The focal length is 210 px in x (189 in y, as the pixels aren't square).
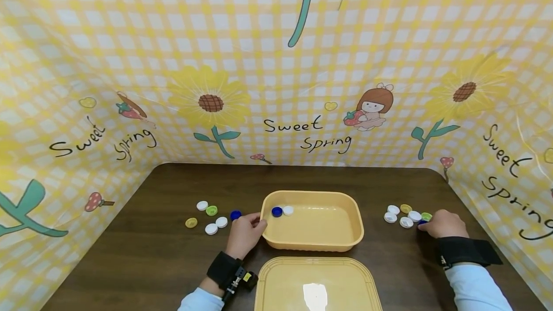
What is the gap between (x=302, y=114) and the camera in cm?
55.6

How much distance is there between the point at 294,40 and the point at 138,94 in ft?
1.221

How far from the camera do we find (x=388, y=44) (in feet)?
1.432

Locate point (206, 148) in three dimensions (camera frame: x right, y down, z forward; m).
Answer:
(-0.219, -0.026, 0.682)

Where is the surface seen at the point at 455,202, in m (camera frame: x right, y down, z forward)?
(0.527, 0.155, 0.616)

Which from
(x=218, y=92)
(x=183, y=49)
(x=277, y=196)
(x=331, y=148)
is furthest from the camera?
(x=331, y=148)

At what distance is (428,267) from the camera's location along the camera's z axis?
0.474m

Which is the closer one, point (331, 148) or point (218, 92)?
point (218, 92)

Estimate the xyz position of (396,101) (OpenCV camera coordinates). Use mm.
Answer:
(306, -152, 535)

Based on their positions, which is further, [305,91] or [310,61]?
[305,91]

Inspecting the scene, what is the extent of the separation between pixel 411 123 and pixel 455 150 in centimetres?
18.8

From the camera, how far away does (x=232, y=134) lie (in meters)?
0.619

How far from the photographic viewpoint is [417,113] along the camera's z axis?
559 millimetres

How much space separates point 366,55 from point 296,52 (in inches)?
5.85

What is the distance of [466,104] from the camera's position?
546mm

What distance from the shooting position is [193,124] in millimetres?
577

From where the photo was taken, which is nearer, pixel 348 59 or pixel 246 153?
pixel 348 59

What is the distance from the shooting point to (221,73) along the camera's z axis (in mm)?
451

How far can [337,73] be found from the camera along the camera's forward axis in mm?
472

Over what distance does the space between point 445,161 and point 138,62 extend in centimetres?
89.2

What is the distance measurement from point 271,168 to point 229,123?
0.289 m

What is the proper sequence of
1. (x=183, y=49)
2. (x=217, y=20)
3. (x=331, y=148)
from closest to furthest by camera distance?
1. (x=217, y=20)
2. (x=183, y=49)
3. (x=331, y=148)

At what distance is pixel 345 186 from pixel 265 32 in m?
0.524
